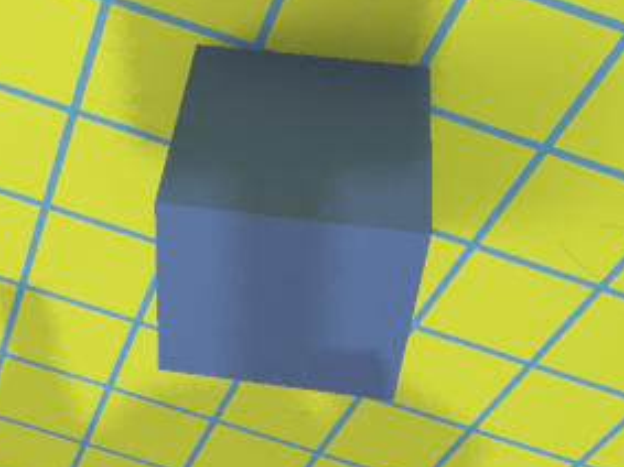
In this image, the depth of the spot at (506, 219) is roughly 22.0 cm.
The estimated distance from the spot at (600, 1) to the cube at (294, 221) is 6.4 cm.
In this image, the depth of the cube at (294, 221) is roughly 16.6 cm.
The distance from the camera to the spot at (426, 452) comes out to 27.9 cm.
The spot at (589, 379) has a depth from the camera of 25.3 cm.
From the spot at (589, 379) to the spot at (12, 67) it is 14.5 cm.
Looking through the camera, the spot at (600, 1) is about 18.4 cm away.
